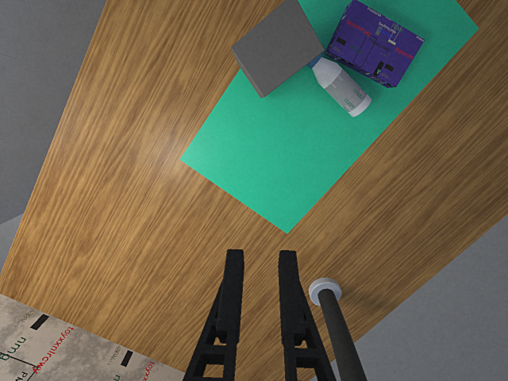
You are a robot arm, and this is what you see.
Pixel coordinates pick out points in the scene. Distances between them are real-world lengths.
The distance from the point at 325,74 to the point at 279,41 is 17.7 cm.
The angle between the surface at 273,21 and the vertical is 90 degrees.
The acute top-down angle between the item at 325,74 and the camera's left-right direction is 40 degrees.
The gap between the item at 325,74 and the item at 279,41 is 0.9 cm.
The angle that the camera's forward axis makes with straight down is 21 degrees.
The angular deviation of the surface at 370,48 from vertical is 90 degrees.
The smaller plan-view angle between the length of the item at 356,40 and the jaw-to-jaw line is 24 degrees.
